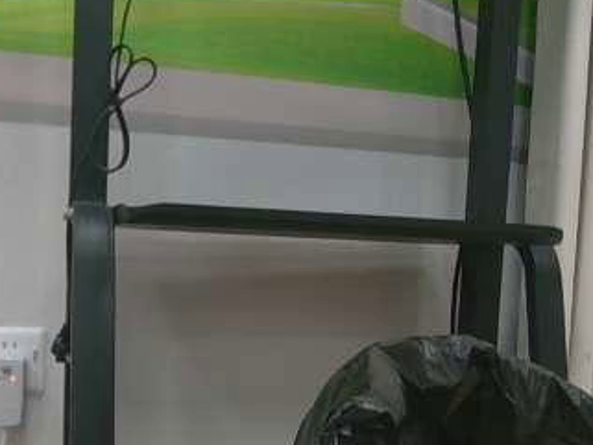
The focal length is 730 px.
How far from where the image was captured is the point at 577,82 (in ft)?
3.25

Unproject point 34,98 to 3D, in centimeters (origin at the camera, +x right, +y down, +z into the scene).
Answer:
(-32.6, -15.2, 91.3)

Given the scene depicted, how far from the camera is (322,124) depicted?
102.7cm

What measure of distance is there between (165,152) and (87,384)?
38.8 cm

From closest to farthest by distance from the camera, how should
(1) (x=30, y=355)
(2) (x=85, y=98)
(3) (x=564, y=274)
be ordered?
(2) (x=85, y=98) → (1) (x=30, y=355) → (3) (x=564, y=274)

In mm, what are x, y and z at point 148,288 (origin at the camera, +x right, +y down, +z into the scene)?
(-195, 89, 951)

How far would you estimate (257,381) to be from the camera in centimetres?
99.3

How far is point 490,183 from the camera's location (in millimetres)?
973

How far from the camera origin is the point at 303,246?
1008 millimetres

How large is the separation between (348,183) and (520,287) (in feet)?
0.93

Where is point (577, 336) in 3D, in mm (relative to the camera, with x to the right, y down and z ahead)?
(378, 156, 980)

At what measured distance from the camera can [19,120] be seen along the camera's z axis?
0.91 m

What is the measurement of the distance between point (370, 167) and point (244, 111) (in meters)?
0.20

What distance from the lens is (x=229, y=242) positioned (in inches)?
38.43

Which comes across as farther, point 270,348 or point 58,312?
point 270,348

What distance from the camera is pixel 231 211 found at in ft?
2.21

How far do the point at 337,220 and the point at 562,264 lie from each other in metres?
0.42

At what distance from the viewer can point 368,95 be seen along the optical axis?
41.28 inches

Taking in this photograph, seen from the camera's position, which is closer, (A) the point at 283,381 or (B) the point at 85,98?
(B) the point at 85,98

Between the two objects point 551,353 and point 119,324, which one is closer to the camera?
point 551,353

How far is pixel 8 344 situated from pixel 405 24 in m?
0.69

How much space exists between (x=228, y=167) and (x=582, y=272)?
496mm

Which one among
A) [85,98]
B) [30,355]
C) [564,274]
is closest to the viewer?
[85,98]
